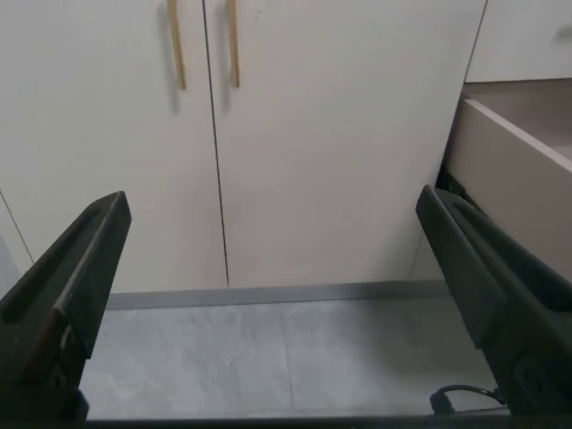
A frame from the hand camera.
How far does the camera sit from the surface at [355, 389]? (in cm)
81.6 cm

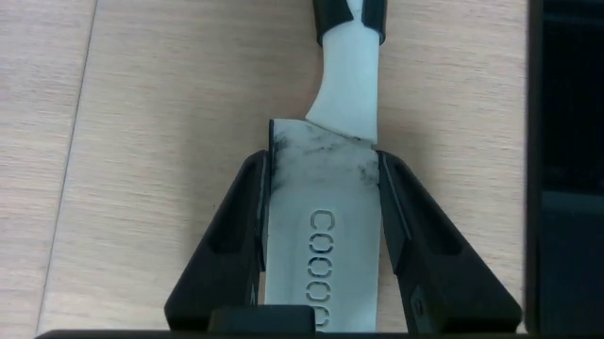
How far does the camera sit from the surface at [245, 108]? (in cm)
14.1 cm

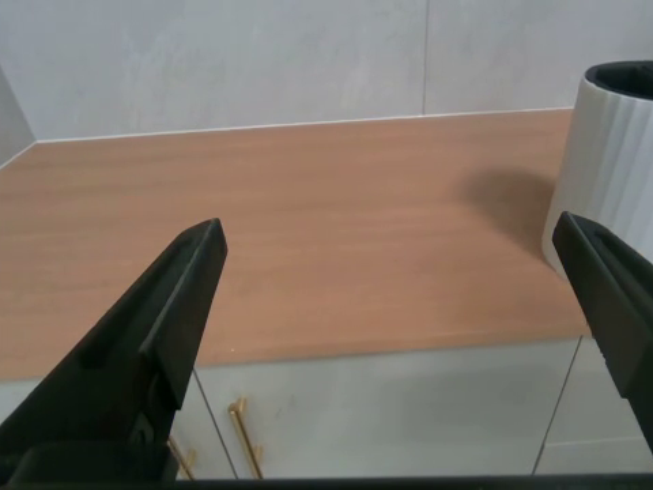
How far does the camera sit from the surface at [510, 25]? (in cm)
77.1 cm

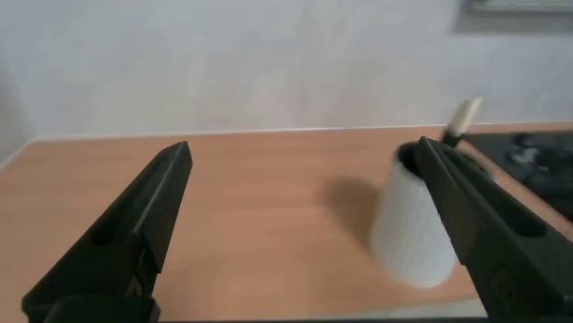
How far does the camera sit from the handle at [463, 116]? (in cm)
39.8 cm

